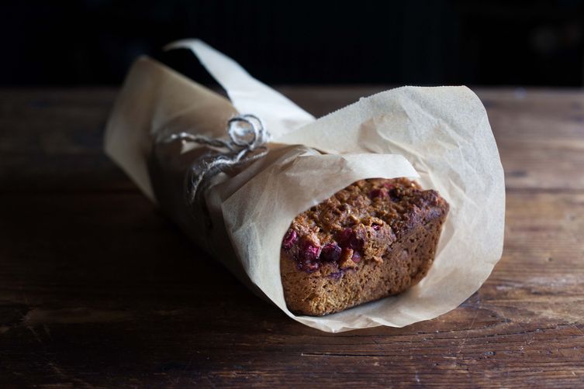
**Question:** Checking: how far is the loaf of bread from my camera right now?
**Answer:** Around 60.4cm.

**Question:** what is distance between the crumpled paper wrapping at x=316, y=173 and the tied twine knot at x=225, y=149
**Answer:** Close to 9.8cm.

